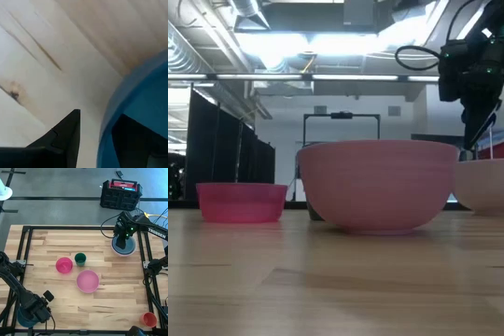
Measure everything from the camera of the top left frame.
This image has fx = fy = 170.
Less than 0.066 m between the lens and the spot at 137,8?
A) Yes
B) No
B
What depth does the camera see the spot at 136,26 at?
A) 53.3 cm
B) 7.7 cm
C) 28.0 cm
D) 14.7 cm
D
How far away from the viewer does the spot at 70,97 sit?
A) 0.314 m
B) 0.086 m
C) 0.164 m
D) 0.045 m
C
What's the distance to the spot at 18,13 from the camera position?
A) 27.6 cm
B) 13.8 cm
B
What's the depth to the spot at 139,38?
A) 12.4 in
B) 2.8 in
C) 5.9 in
C
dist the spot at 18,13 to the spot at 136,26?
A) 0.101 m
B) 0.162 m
A
